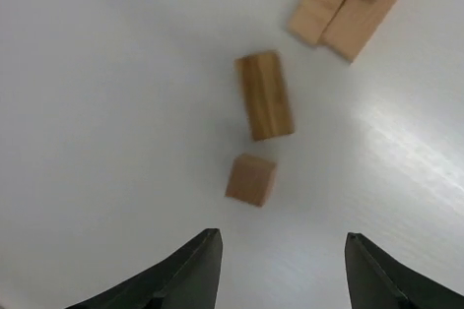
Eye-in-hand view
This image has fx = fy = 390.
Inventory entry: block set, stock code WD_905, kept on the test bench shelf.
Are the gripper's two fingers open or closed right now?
Open, with a gap between
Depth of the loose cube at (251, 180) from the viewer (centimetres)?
About 28.1 centimeters.
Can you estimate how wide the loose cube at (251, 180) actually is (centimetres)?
About 3.1 centimeters.
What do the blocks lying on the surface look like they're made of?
The blocks appear to be made of wood.
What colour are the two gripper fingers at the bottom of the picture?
The gripper fingers are black.
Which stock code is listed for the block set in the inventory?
The block set's stock code is WD_905.
